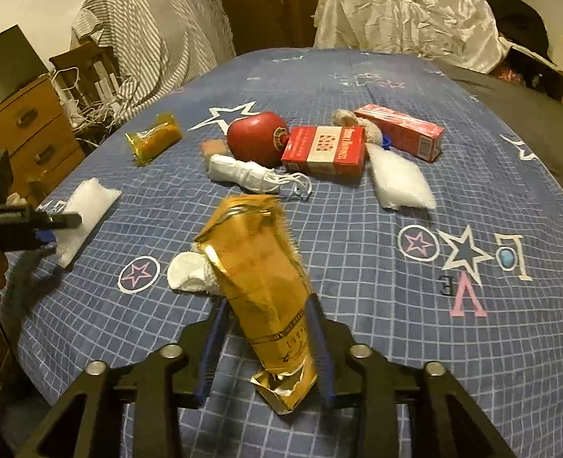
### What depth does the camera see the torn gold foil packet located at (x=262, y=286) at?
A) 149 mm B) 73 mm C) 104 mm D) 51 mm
C

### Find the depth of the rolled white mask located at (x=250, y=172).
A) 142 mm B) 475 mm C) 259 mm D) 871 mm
C

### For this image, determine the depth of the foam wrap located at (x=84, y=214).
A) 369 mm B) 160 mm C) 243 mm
C

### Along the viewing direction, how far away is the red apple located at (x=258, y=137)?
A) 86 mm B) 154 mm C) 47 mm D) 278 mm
D

